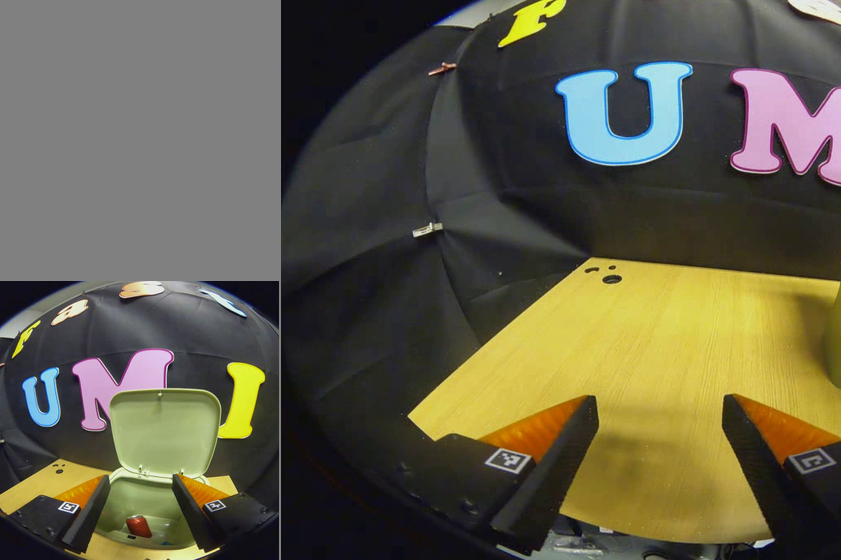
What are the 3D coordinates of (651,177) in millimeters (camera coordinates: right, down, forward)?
(198, -282, 558)

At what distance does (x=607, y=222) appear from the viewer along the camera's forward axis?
0.710 m

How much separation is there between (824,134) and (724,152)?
0.818 ft

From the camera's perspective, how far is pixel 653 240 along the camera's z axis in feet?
2.207

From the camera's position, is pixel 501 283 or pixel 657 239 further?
pixel 501 283

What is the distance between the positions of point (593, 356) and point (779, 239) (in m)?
0.541

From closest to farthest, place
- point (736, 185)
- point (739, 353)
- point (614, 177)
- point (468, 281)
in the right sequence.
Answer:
point (739, 353)
point (736, 185)
point (614, 177)
point (468, 281)

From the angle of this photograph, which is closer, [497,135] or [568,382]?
[568,382]

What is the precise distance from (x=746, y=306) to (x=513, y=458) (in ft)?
1.946

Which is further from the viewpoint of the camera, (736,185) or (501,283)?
(501,283)

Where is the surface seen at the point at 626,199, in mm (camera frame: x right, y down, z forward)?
(155, -236, 631)

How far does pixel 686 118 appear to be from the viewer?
0.427m

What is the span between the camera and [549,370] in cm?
43.6

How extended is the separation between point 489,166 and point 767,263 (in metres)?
0.882

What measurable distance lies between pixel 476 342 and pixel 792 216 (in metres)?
1.041

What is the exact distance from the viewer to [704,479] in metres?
0.188

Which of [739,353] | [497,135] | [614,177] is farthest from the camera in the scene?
[497,135]

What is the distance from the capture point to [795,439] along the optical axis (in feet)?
0.192

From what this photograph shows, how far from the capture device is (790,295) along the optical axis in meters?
0.467

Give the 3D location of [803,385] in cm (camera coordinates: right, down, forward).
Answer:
(36.3, 20.1, 25.0)

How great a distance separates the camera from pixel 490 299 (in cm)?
89.2

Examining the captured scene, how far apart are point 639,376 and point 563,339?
7.00 inches

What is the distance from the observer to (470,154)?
0.719 m
